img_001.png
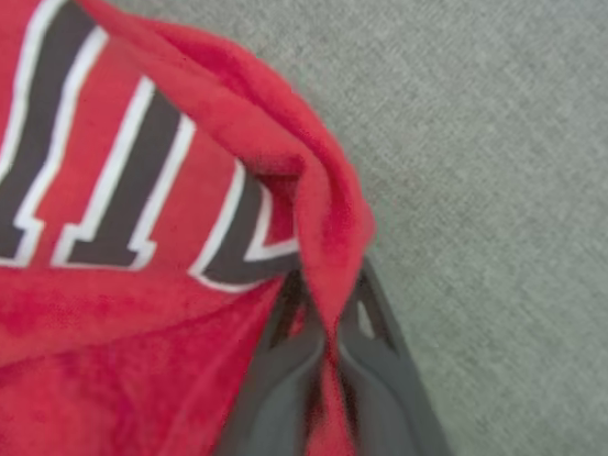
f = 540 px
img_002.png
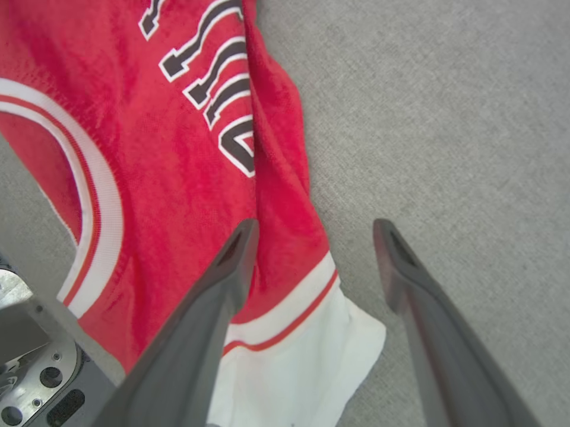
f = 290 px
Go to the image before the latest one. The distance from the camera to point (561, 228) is 13.8 centimeters.
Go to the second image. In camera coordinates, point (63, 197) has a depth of 15.7 centimeters.
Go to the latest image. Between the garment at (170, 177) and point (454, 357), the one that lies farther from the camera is the garment at (170, 177).
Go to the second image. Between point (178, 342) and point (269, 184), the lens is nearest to point (178, 342).
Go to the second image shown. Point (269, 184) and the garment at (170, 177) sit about 5.2 centimeters from each other.
